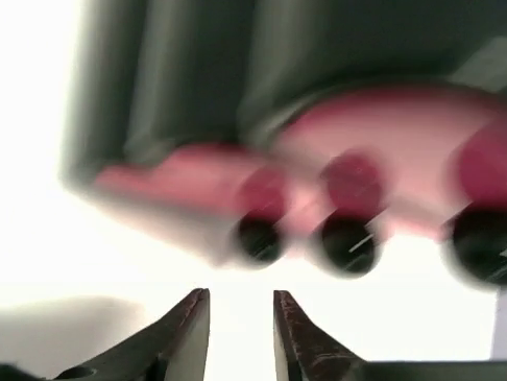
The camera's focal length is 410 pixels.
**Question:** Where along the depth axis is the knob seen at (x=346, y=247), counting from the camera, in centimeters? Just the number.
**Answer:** 17.2

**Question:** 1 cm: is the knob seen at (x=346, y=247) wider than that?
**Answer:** yes

